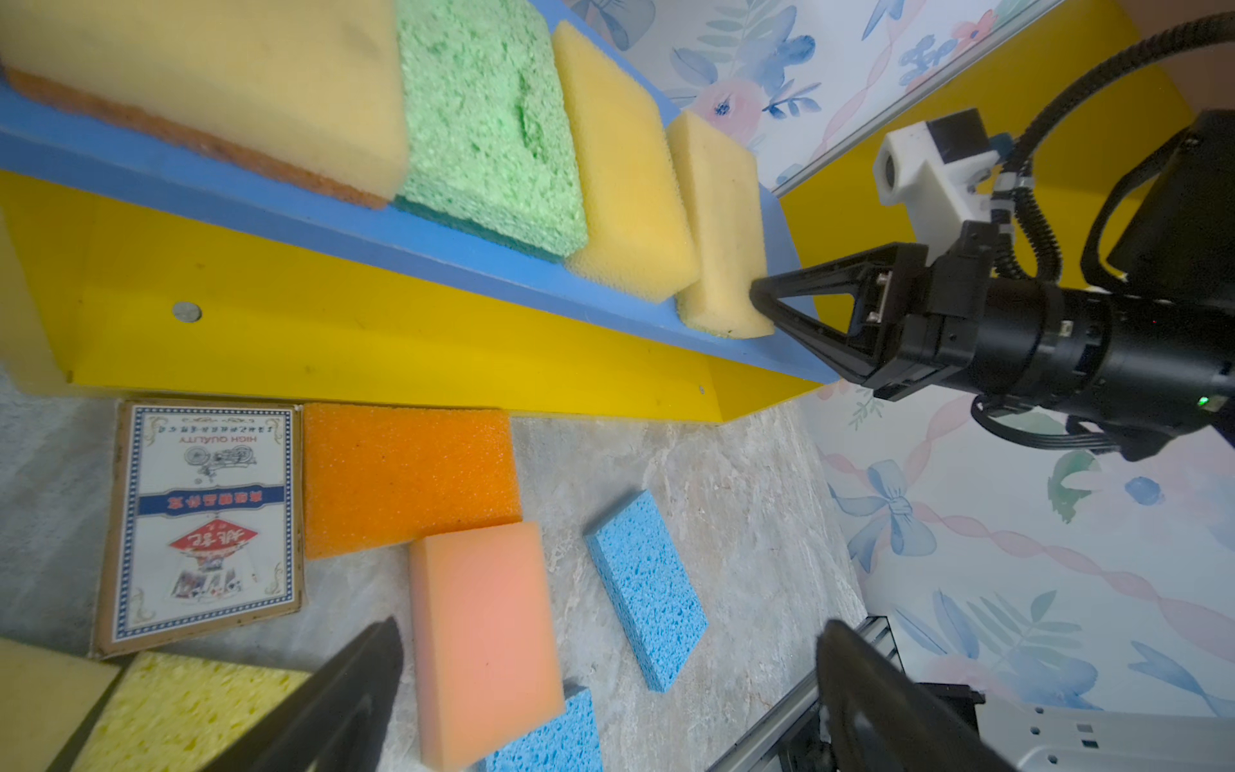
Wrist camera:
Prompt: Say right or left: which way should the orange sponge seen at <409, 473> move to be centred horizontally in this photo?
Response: Right

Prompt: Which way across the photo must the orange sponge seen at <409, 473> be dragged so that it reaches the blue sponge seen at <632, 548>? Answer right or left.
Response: Right

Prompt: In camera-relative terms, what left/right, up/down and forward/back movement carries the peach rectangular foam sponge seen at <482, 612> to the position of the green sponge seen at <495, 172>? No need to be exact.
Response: Right by 3 cm, up by 18 cm and back by 9 cm

